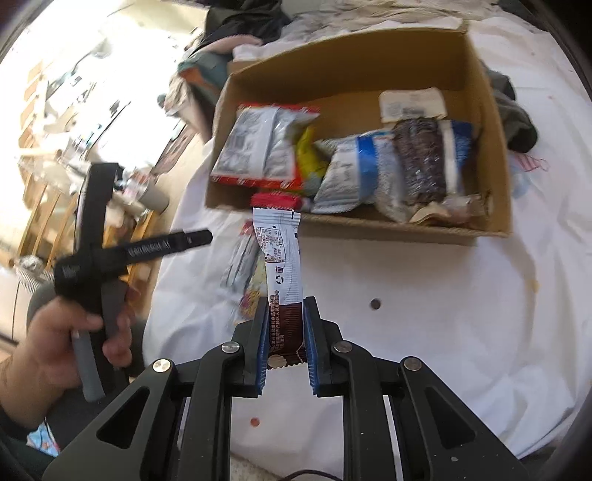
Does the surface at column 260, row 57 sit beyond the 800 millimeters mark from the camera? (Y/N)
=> N
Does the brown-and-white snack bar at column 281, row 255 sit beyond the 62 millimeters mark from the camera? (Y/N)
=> Y
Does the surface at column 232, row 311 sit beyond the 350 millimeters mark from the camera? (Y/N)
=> N
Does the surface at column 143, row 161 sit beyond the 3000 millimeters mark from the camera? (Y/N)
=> N
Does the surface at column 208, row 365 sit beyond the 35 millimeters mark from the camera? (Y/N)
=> Y
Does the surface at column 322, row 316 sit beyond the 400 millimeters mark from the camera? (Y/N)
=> N
